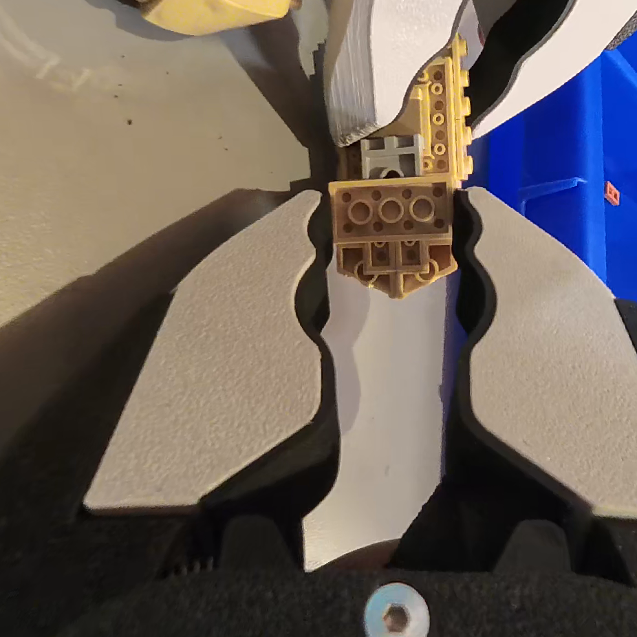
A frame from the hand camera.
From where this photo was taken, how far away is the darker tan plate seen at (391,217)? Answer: 139 mm
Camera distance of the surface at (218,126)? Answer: 137 mm
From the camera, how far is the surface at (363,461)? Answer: 169 mm
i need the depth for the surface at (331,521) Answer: 161 mm
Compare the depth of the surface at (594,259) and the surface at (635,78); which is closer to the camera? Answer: the surface at (594,259)
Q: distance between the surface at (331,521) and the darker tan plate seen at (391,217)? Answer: 84 mm
